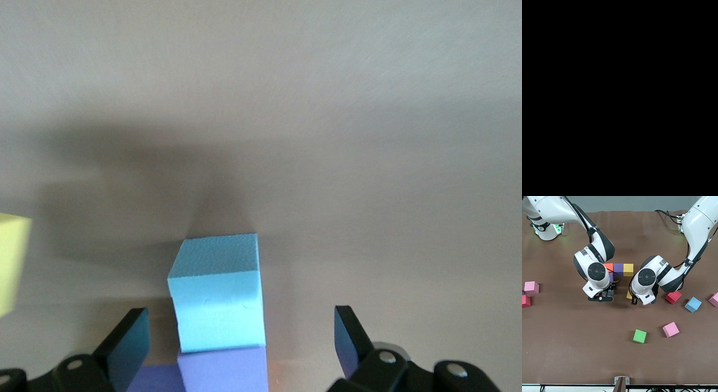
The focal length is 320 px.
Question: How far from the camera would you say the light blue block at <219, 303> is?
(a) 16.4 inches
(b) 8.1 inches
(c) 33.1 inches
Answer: b

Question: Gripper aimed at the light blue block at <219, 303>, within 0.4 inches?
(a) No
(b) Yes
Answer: a

